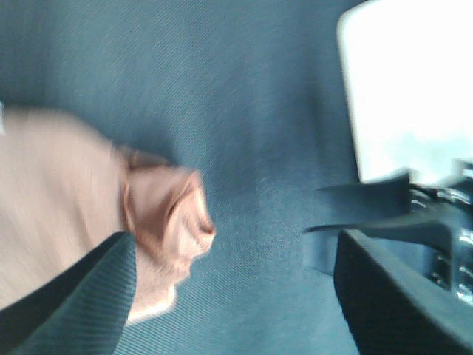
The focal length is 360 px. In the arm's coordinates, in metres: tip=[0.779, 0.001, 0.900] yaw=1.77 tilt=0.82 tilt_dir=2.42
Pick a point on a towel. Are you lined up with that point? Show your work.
Towel: at (75, 200)
Going straight down, the gripper lands at: (71, 224)
Offset right in the picture ≈ 0.001 m
Offset up in the picture ≈ 0.016 m
Picture right, in the arm's axes = (cos(yaw), sin(yaw)) = (cos(1.77), sin(1.77)) = (-0.198, 0.980)
Picture up, in the arm's axes = (-sin(yaw), cos(yaw)) = (-0.980, -0.198)
Move = offset right × picture right + offset up × picture up = 0.001 × (-0.198, 0.980) + 0.016 × (-0.980, -0.198) = (-0.016, -0.002) m
New position = tip + move = (0.779, 0.001) + (-0.016, -0.002) = (0.763, -0.001) m
Length of the move = √((-0.016)² + (-0.002)²) = 0.016 m
Lined up (within 0.02 m)? 0.016 < 0.02, so yes
